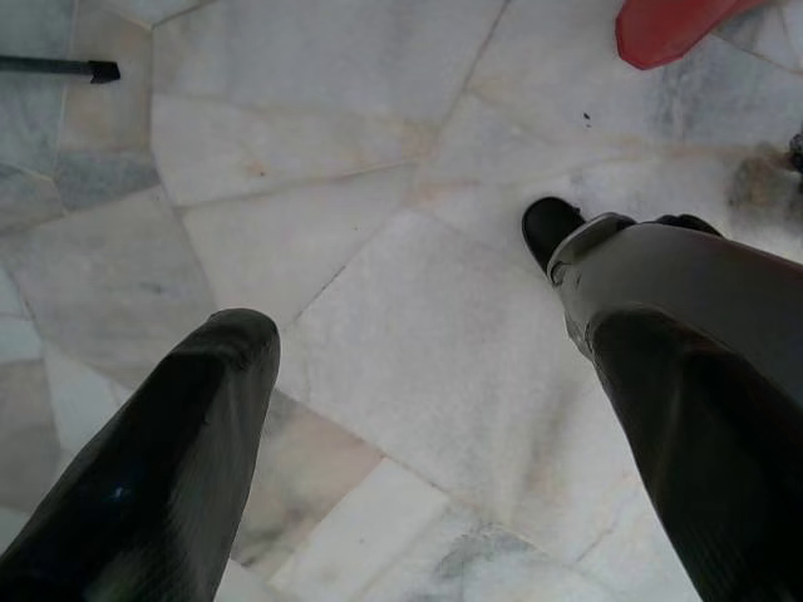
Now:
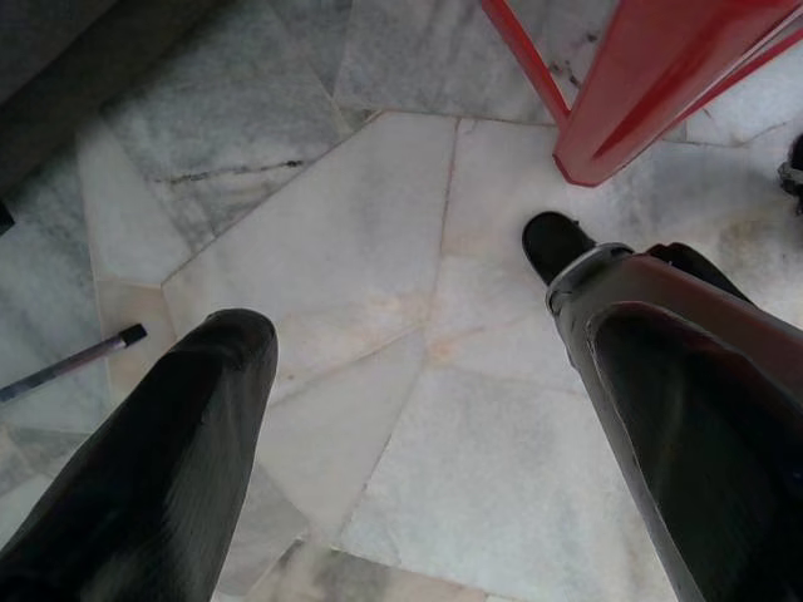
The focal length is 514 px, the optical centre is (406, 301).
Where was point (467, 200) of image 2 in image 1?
[510, 40]
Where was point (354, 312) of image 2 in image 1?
[351, 124]
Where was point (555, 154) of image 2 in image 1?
[618, 20]
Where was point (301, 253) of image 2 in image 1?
[318, 41]
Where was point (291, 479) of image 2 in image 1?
[226, 283]
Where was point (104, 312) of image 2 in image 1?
[78, 38]
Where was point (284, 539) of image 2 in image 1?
hidden
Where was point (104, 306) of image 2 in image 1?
[81, 31]
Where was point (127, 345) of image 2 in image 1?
[94, 82]
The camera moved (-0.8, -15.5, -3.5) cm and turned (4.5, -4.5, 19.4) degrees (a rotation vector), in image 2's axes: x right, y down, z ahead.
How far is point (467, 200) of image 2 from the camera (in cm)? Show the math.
Match in image 1: (510, 40)
Lens distortion: small
With the camera's turn undone = (510, 40) rotated by (-4.5, 4.5, -19.4) degrees = (463, 60)
Shift in y = 60 − 200 = -140 px
Pixels from centre = 60 − 301 = -241 px
Depth = (focal length × move down − pixels from centre × move ahead) ÷ shift = (514 × (-15.5) − (-241) × (-3.5)) ÷ (-140) = (-7967 − 843.5) ÷ (-140) = -8810.5 ÷ (-140) = 62.9 cm
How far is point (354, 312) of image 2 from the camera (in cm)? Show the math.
Match in image 1: (351, 124)
Lens distortion: small
With the camera's turn undone = (351, 124) rotated by (-4.5, 4.5, -19.4) degrees = (344, 189)
Shift in y = 189 − 312 = -123 px
Pixels from centre = 189 − 301 = -112 px
Depth = (focal length × move down − pixels from centre × move ahead) ÷ shift = (514 × (-15.5) − (-112) × (-3.5)) ÷ (-123) = (-7967 − 392) ÷ (-123) = -8359 ÷ (-123) = 68.0 cm
